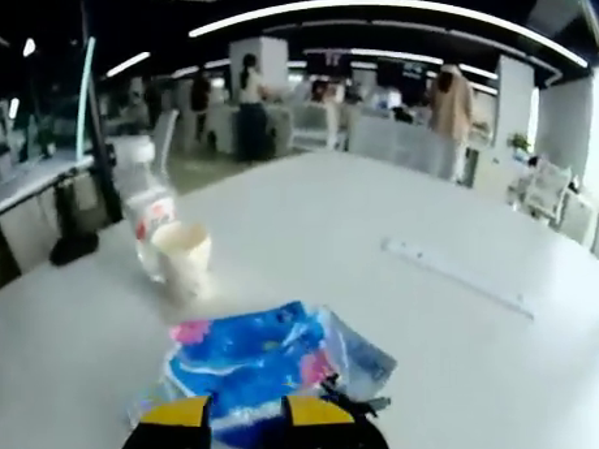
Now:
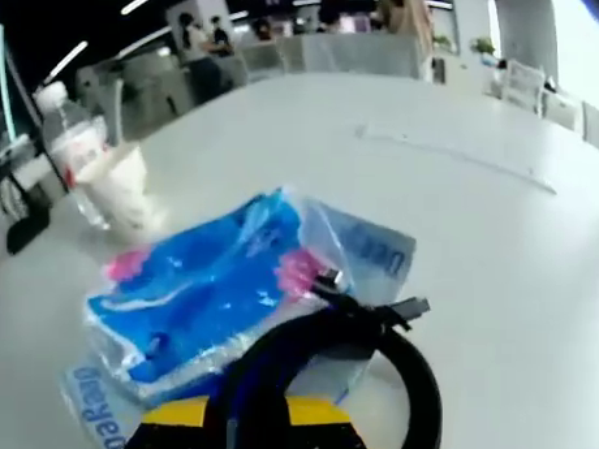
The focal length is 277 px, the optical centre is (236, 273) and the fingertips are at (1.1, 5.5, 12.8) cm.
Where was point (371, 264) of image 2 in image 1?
[363, 371]
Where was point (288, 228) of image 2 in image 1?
[315, 339]
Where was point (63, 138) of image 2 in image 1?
[143, 197]
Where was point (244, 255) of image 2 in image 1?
[283, 353]
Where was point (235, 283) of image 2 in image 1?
[272, 369]
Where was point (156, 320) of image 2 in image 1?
[214, 383]
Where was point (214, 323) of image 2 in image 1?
[253, 392]
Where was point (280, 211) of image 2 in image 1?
[314, 328]
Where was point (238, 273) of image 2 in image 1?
[276, 363]
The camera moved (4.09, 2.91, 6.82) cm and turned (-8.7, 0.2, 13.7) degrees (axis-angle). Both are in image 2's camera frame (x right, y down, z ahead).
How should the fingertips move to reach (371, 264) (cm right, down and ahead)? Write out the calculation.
In image 1: (363, 371)
Lens distortion: too large to triangulate
Estimated depth ~ 13.7 cm
Right of the camera ~ 7.3 cm
Down from the camera ~ -0.5 cm
Offset = (right, down, depth) - fingertips = (7.3, -0.5, 13.7) - (1.1, 5.5, 12.8) = (6.2, -6.0, 0.9) cm
Between the fingers? no
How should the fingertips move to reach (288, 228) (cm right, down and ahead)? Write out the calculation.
In image 1: (315, 339)
Lens distortion: too large to triangulate
Estimated depth ~ 14.4 cm
Right of the camera = (x - centre x) * depth / focal length = (288 - 236) * 14.4 / 277 = 2.7 cm
Down from the camera = (y - centre y) * depth / focal length = (228 - 273) * 14.4 / 277 = -2.3 cm
Offset = (right, down, depth) - fingertips = (2.7, -2.3, 14.4) - (1.1, 5.5, 12.8) = (1.6, -7.8, 1.6) cm
Between the fingers? no
